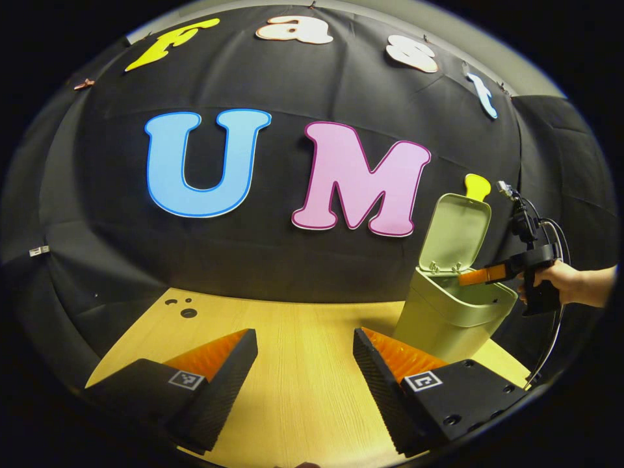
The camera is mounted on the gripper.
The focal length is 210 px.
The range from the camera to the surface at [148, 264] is 49.5 centimeters.
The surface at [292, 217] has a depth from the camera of 50.1 centimeters.
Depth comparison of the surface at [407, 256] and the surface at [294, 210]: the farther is the surface at [407, 256].
